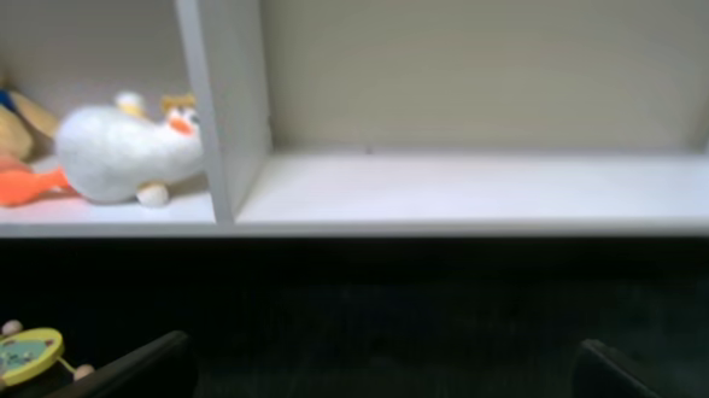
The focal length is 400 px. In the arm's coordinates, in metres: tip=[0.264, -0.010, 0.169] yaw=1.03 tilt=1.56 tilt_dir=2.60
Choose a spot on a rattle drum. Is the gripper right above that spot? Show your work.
Rattle drum: pixel (29, 355)
Going straight down, the gripper lands: below the image
Gap right in the image ≈ -0.253 m
Gap up in the image ≈ 0.120 m
Image right, in the arm's axes = (cos(yaw), sin(yaw)) = (cos(1.03), sin(1.03)) = (0.515, 0.857)
Image up, in the arm's axes = (-sin(yaw), cos(yaw)) = (-0.857, 0.515)
Move = gap right × image right + gap up × image up = -0.253 × (0.515, 0.857) + 0.120 × (-0.857, 0.515) = (-0.233, -0.155) m
Target = tip + move = (0.264, -0.010) + (-0.233, -0.155) = (0.031, -0.165) m
Length of the move = √((-0.233)² + (-0.155)²) = 0.280 m
Lined up (within 0.02 m)? 0.280 ≥ 0.02, so no
